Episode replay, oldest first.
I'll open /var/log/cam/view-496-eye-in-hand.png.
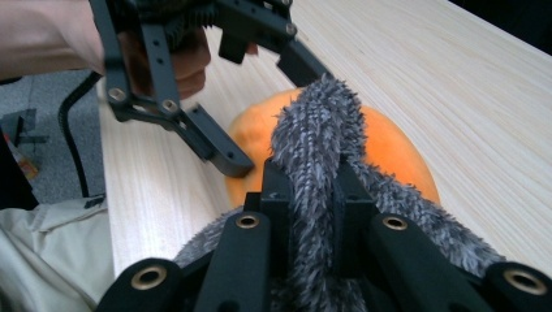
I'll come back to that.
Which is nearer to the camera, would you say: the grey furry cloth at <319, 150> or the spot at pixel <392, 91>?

the grey furry cloth at <319, 150>

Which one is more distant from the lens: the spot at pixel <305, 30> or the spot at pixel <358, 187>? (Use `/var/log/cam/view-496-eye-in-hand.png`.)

the spot at pixel <305, 30>

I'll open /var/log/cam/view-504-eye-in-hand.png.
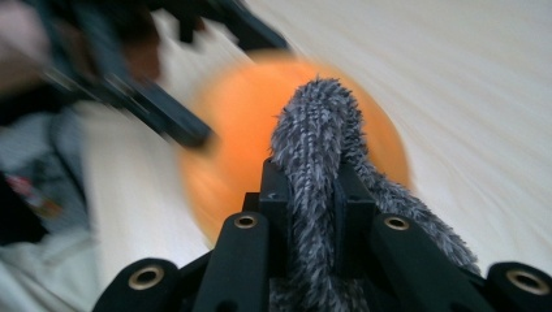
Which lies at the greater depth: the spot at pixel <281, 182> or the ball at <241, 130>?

the ball at <241, 130>

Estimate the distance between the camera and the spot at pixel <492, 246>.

approx. 17.2 cm

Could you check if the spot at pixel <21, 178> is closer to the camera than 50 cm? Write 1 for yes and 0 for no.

0

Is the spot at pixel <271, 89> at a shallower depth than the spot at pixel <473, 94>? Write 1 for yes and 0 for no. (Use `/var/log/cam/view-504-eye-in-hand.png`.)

1

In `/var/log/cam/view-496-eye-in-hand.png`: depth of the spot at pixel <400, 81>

approx. 35.7 cm

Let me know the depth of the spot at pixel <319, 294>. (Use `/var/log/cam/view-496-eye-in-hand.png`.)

approx. 7.2 cm

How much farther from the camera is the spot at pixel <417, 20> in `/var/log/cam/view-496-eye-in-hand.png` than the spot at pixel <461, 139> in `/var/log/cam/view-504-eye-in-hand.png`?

23.9 cm

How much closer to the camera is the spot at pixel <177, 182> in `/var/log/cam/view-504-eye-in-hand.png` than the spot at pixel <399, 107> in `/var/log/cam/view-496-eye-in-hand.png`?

9.3 cm

